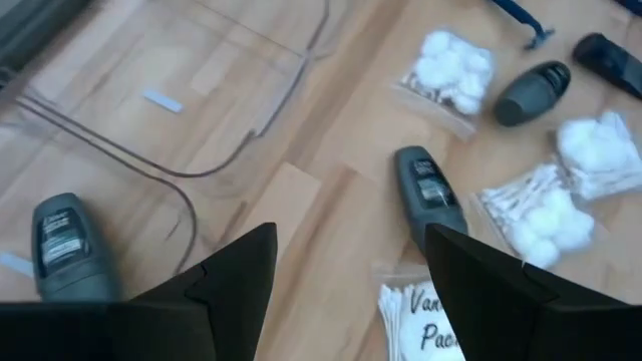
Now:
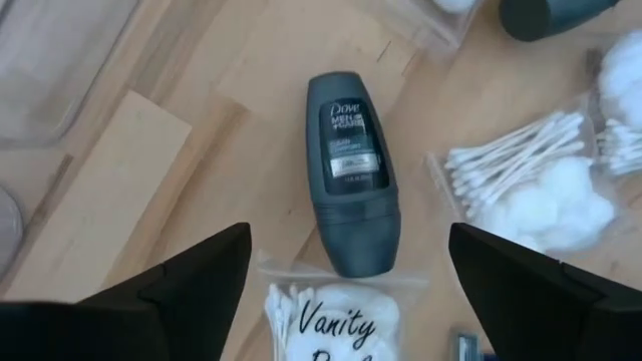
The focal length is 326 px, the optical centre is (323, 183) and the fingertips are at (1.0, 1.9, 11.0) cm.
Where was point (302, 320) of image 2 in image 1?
[412, 304]
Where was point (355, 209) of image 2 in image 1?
[440, 217]
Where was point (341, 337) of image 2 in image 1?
[441, 312]
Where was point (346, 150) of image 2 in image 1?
[429, 185]
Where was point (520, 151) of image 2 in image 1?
[525, 188]
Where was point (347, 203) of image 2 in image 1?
[435, 213]
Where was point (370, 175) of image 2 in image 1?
[445, 198]
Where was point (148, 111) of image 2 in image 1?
[296, 174]
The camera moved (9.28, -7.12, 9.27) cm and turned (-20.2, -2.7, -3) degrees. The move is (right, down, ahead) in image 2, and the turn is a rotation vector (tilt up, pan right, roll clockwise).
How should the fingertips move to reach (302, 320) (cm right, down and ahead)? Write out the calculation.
Same point in image 1: (412, 304)
Lens distortion: small
Without the rotation = (412, 304) rotated by (20.2, 2.7, 3) degrees = (419, 189)
Disparity in y = 189 - 320 = -131 px
Pixels from centre = 189 - 183 = 6 px
Depth = (focal length · move down - pixels from centre · move ahead) / disparity = (326 · (-7.12) - 6 · 9.27) / (-131) = (-2321.12 - 55.62) / (-131) = -2376.74 / (-131) = 18.1 cm
Right of the camera = (x - centre x) · depth / focal length = (302 - 323) · 18.1 / 326 = -1.2 cm
Down from the camera = (y - centre y) · depth / focal length = (320 - 183) · 18.1 / 326 = 7.6 cm
From the fingertips = (right, down, depth) - fingertips = (-1.2, 7.6, 18.1) - (1.0, 1.9, 11.0) = (-2.2, 5.7, 7.1) cm
If I closed now, would that point be between the fingertips? no
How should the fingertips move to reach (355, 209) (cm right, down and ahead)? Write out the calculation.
Same point in image 1: (440, 217)
Lens distortion: small
Without the rotation = (440, 217) rotated by (20.2, 2.7, 3) degrees = (462, 107)
Disparity in x = 462 - 355 = 107 px
Pixels from centre = 462 - 323 = 139 px
Depth = (focal length · move right - pixels from centre · move ahead) / disparity = (326 · 9.28 - 139 · 9.27) / 107 = (3025.28 - 1288.53) / 107 = 1736.75 / 107 = 16.2 cm
Right of the camera = (x - centre x) · depth / focal length = (355 - 323) · 16.2 / 326 = 1.6 cm
Down from the camera = (y - centre y) · depth / focal length = (209 - 183) · 16.2 / 326 = 1.3 cm
From the fingertips = (right, down, depth) - fingertips = (1.6, 1.3, 16.2) - (1.0, 1.9, 11.0) = (0.6, -0.6, 5.2) cm
If I closed now, would that point be between the fingertips? no
